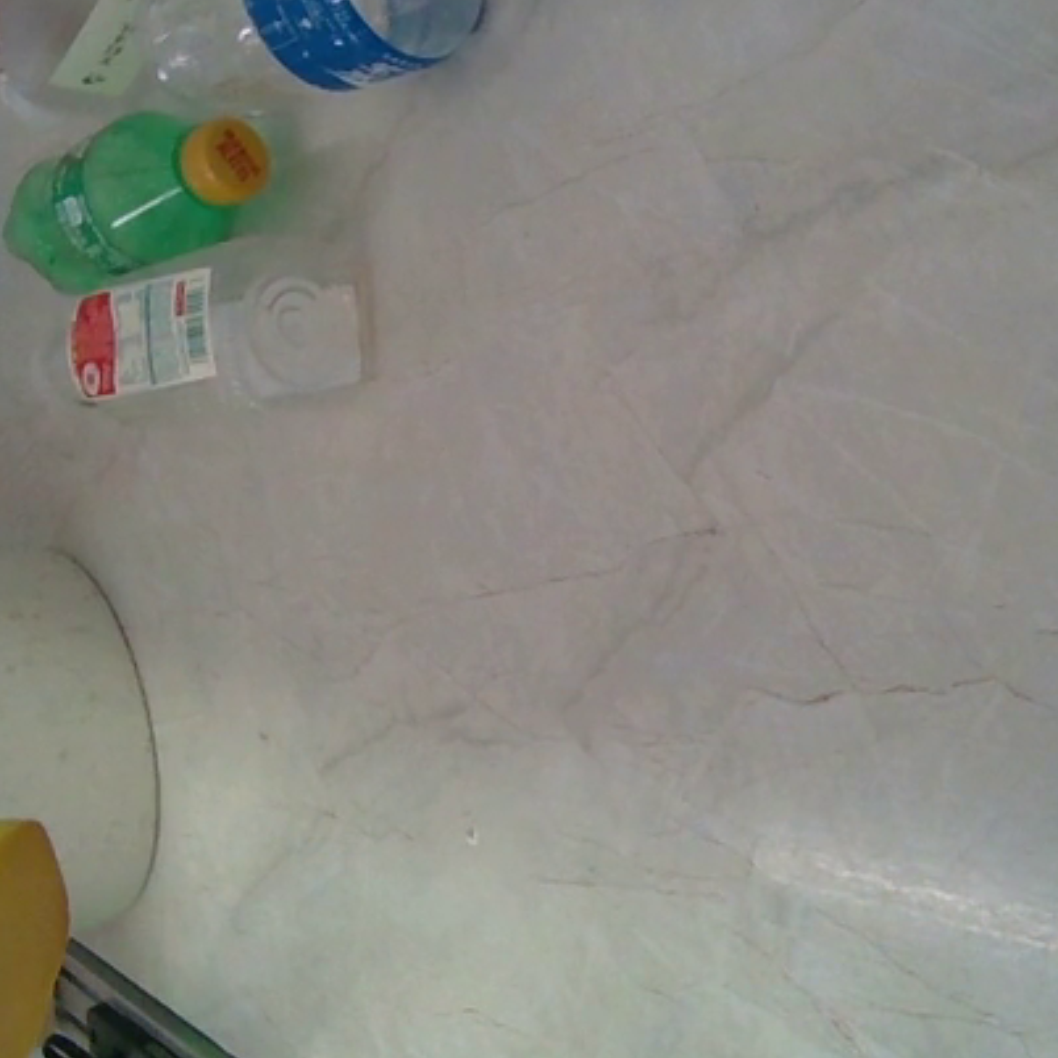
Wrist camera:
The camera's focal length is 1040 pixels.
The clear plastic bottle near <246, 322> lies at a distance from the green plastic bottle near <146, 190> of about 9 cm.
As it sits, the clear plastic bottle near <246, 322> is 6 cm tall.
